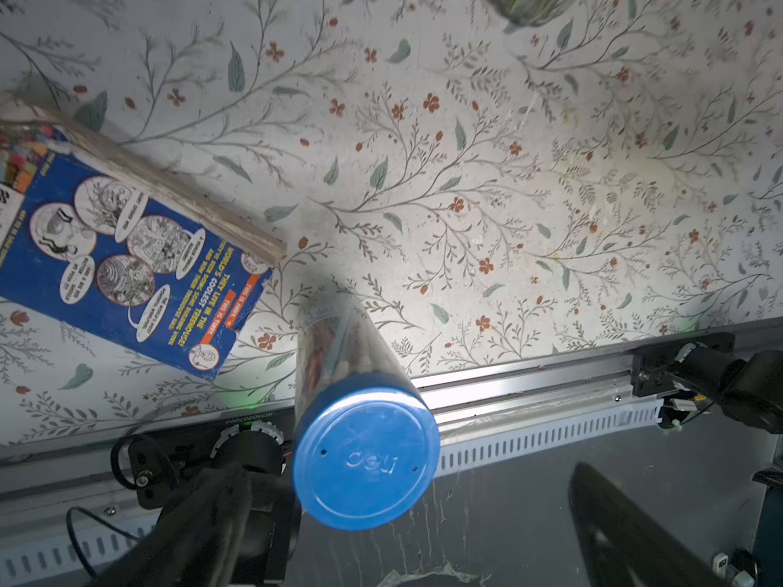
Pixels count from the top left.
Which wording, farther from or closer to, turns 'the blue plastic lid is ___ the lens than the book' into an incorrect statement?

farther from

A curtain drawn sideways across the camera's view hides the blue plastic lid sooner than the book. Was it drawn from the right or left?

right

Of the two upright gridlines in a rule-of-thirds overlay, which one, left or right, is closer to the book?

left

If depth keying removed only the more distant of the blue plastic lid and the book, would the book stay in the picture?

no

